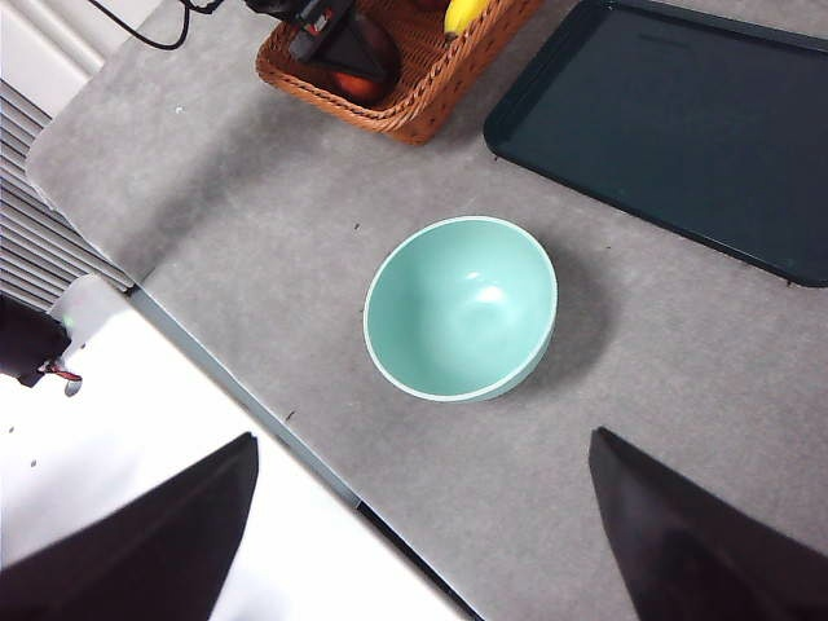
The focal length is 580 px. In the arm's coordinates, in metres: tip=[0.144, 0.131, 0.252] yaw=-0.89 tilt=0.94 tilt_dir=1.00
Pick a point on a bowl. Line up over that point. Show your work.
Bowl: pixel (462, 307)
Going straight down, the gripper lands at: (593, 563)
Gap right in the picture ≈ -0.065 m
Gap up in the picture ≈ 0.162 m
Picture right, in the arm's axes = (cos(yaw), sin(yaw)) = (cos(-0.89), sin(-0.89)) = (0.629, -0.777)
Picture up, in the arm's axes = (-sin(yaw), cos(yaw)) = (0.777, 0.629)
Move = gap right × picture right + gap up × picture up = -0.065 × (0.629, -0.777) + 0.162 × (0.777, 0.629) = (0.085, 0.152) m
Target = tip + move = (0.144, 0.131) + (0.085, 0.152) = (0.229, 0.283) m
Length of the move = √(0.085² + 0.152²) = 0.174 m
Lined up already (within 0.02 m)? 0.174 ≥ 0.02, so no
